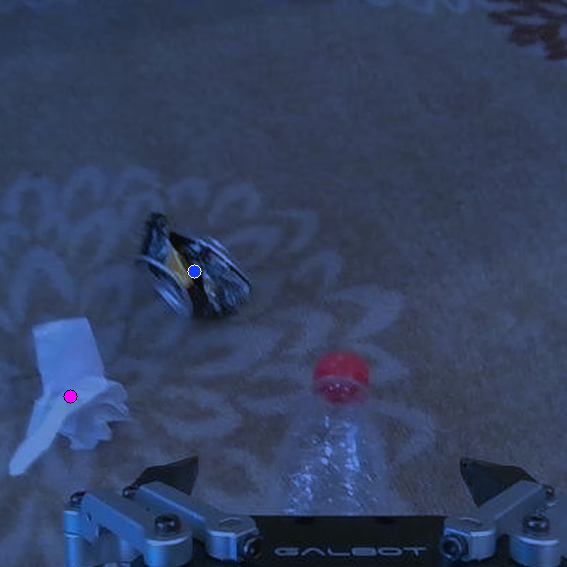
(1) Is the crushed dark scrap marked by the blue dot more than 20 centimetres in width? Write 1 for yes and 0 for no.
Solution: 0
